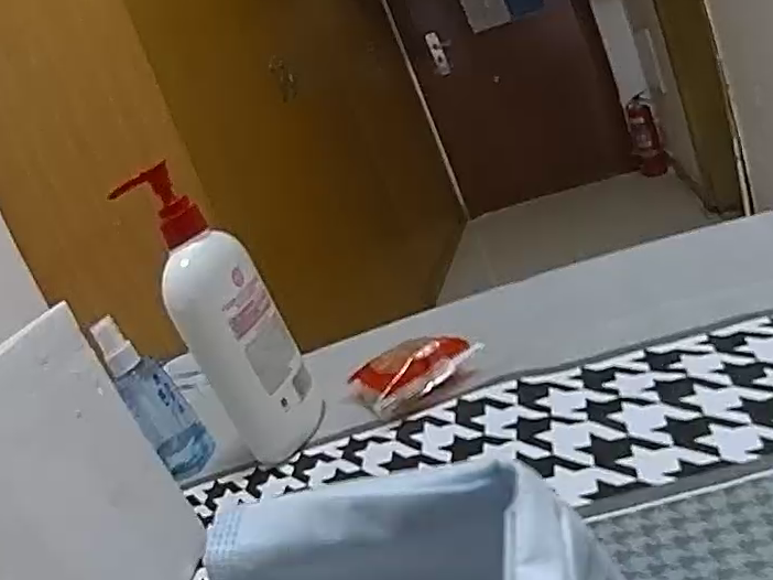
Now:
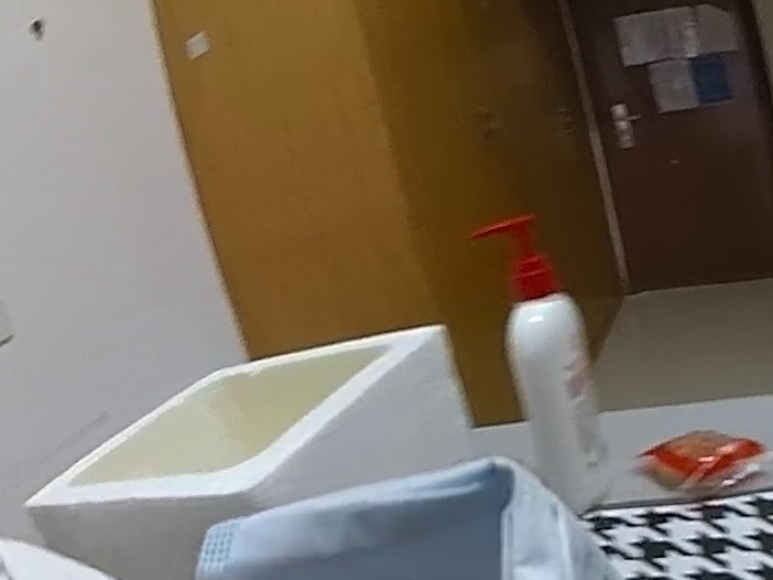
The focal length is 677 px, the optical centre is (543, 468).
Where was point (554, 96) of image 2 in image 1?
[359, 36]
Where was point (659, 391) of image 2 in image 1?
hidden
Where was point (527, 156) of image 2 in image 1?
[334, 100]
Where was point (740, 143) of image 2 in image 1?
[560, 49]
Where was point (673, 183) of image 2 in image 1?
[497, 100]
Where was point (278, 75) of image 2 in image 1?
[56, 77]
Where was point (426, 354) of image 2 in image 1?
[42, 333]
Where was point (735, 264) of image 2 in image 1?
[572, 169]
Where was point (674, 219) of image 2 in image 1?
[504, 136]
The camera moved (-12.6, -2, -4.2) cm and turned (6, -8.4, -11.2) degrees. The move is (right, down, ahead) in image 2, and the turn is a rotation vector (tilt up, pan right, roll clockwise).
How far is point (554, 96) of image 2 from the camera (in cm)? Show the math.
In image 1: (359, 36)
Lens distortion: too large to triangulate
Depth ≈ 280.3 cm
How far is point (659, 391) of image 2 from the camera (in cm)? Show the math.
In image 1: hidden, so can't triangulate
Depth ≈ 258.7 cm
